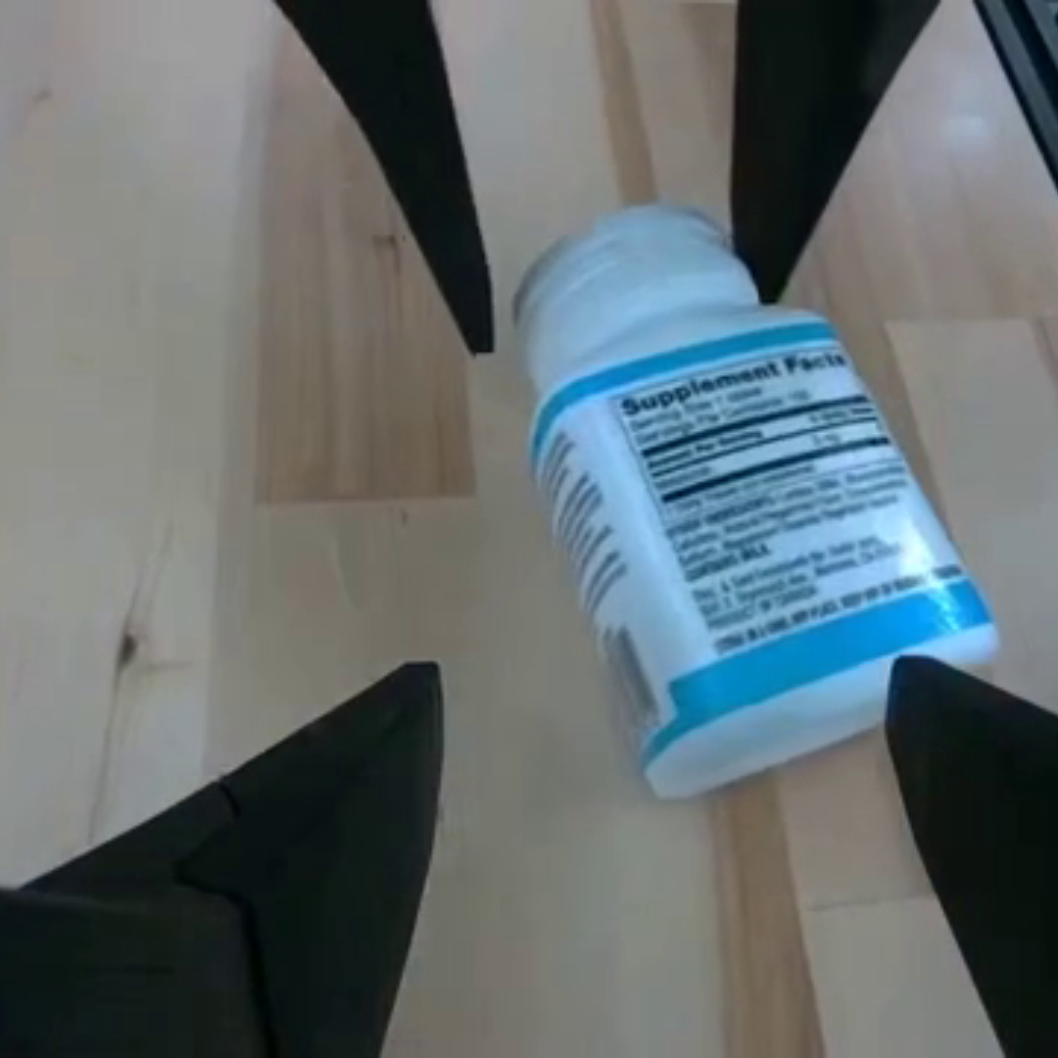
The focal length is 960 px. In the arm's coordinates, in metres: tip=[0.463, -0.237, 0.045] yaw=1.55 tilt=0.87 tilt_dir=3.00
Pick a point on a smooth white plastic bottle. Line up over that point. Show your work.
Smooth white plastic bottle: pixel (742, 518)
Going straight down, the gripper lands at: (640, 747)
Error right in the image ~ 0.012 m
Error up in the image ~ 0.028 m
Image right, in the arm's axes = (cos(yaw), sin(yaw)) = (cos(1.55), sin(1.55)) = (0.021, 1.000)
Image up, in the arm's axes = (-sin(yaw), cos(yaw)) = (-1.000, 0.021)
Move = error right * image right + error up * image up = 0.012 * (0.021, 1.000) + 0.028 * (-1.000, 0.021) = (-0.028, 0.013) m
New position = tip + move = (0.463, -0.237) + (-0.028, 0.013) = (0.435, -0.224) m
Distance to move = sqrt((-0.028)**2 + 0.013**2) = 0.031 m
Lined up before the move (within 0.02 m)? 0.031 >= 0.02, so no
